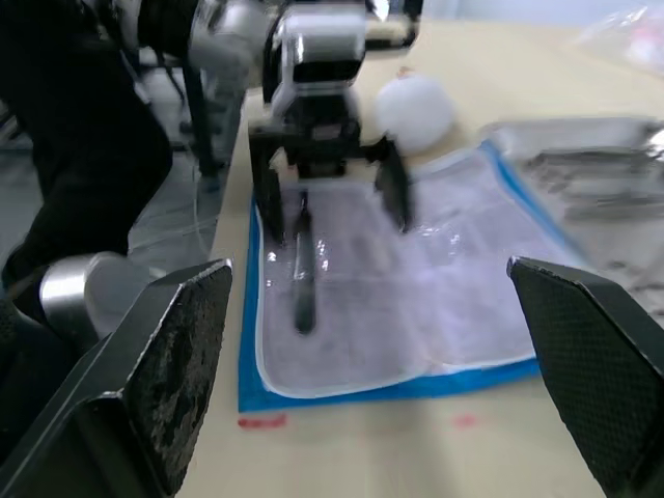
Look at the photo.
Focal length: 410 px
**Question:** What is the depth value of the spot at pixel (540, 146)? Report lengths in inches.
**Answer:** roughly 13.9 in

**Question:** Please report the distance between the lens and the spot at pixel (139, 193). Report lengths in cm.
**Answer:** roughly 84.1 cm

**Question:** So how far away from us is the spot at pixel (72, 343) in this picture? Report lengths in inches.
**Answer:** roughly 12.9 in

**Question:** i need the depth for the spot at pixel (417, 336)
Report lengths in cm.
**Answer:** roughly 20.5 cm

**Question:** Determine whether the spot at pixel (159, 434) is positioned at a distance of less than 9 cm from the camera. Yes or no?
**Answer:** yes

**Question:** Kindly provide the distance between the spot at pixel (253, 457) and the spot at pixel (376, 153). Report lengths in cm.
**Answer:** roughly 21.2 cm

